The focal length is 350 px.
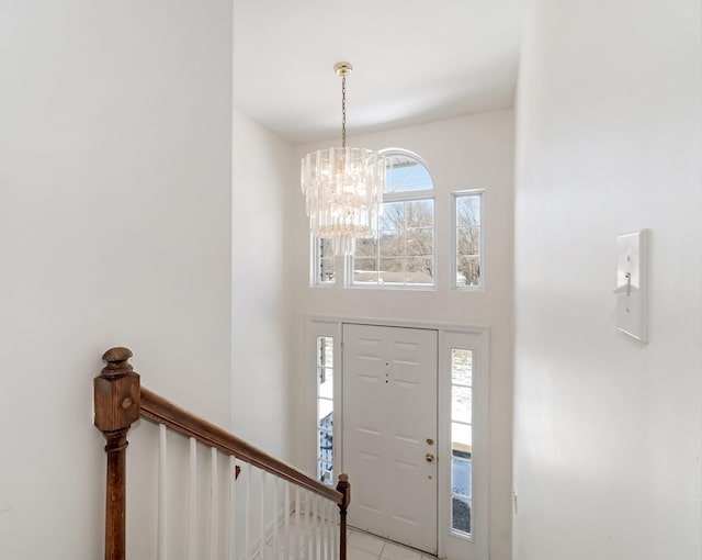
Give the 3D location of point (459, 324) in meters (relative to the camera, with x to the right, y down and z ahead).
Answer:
(0.95, 0.39, 3.07)

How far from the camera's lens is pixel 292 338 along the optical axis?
146 inches

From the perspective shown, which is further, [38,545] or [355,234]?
[355,234]

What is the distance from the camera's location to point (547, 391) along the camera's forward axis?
1086 millimetres

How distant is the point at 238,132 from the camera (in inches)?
116

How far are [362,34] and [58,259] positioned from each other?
1.98m

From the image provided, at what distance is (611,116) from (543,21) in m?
0.92

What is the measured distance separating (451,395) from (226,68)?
293cm

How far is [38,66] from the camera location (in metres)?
0.72

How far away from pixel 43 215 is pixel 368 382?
3051 millimetres

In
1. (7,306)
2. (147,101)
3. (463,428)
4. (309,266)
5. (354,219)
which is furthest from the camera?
(309,266)

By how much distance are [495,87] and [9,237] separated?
9.37 feet

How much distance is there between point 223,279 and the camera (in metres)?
1.23

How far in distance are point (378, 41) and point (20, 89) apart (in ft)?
6.23

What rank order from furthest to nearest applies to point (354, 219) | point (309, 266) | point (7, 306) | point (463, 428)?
point (309, 266), point (463, 428), point (354, 219), point (7, 306)

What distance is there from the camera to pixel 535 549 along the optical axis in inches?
50.0

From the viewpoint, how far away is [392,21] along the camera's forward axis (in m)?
1.90

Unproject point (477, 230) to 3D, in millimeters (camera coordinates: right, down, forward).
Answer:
(1118, -440, 3092)

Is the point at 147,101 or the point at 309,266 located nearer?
the point at 147,101

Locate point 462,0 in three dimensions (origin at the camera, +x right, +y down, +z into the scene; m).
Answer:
(0.56, -1.40, 1.76)

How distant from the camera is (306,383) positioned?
3.68m

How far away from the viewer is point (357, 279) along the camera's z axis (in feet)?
11.8

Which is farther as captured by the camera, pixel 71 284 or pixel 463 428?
pixel 463 428
